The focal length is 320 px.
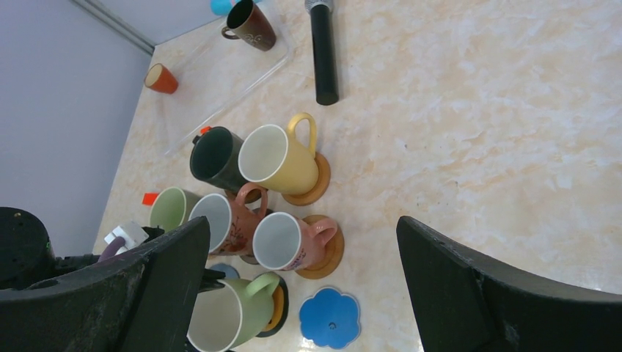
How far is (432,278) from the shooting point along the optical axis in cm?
10.7

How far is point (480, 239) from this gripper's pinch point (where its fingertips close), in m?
0.29

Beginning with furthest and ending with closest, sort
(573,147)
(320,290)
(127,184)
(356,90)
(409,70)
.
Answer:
(127,184), (356,90), (409,70), (320,290), (573,147)

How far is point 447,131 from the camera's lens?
0.41m

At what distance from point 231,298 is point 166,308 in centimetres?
31.4

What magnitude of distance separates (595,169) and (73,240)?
986 mm

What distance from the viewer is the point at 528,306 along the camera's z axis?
0.200 feet

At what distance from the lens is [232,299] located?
0.39 m

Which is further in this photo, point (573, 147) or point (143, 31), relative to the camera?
point (143, 31)

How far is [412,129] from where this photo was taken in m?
0.44

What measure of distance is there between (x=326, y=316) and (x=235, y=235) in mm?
158

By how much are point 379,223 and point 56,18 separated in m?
0.90

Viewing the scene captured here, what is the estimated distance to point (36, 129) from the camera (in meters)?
0.71

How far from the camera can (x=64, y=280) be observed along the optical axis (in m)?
0.08

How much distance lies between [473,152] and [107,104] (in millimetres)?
893

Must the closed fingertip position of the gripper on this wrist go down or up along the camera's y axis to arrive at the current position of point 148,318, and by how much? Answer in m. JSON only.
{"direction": "down", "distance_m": 0.020}

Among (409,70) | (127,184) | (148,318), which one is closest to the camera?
(148,318)

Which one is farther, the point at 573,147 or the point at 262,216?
the point at 262,216

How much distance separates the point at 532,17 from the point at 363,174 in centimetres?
29.5

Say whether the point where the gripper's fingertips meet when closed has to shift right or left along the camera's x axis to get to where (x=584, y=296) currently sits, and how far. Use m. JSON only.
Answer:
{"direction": "right", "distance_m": 0.056}

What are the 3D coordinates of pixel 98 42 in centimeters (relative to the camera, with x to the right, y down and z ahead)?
(-56.6, -36.2, 83.4)

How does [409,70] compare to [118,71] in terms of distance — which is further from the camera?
[118,71]

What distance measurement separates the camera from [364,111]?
486mm

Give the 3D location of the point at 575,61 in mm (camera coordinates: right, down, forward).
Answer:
(305, -135, 362)

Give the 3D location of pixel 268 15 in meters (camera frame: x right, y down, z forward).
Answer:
(-0.093, -0.356, 0.687)

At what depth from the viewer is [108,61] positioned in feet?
2.80

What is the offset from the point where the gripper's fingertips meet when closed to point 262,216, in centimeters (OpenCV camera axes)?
(-7.0, 3.8, 33.2)
